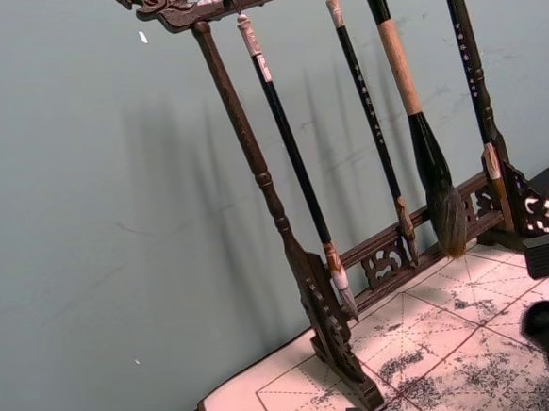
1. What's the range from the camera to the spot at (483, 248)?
about 0.352 meters
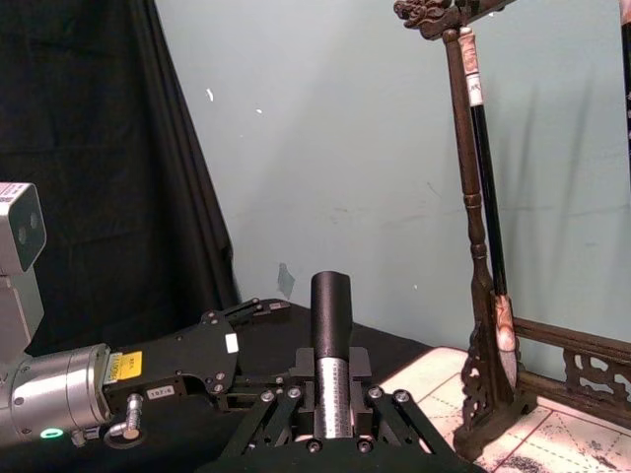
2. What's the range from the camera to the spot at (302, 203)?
about 0.638 meters
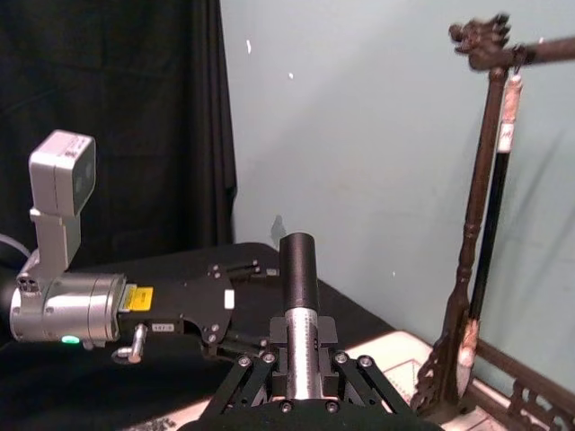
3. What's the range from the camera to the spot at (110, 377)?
about 0.400 meters
